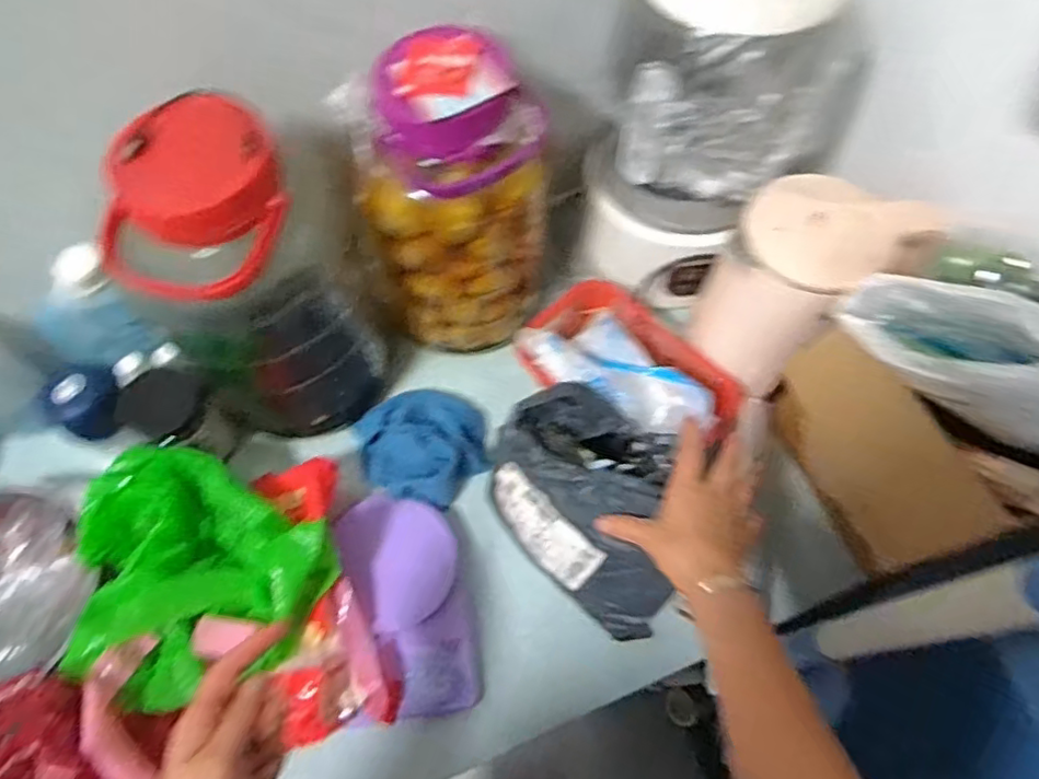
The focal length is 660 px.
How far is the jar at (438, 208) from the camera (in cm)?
68.2
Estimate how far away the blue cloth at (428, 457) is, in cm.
75.2
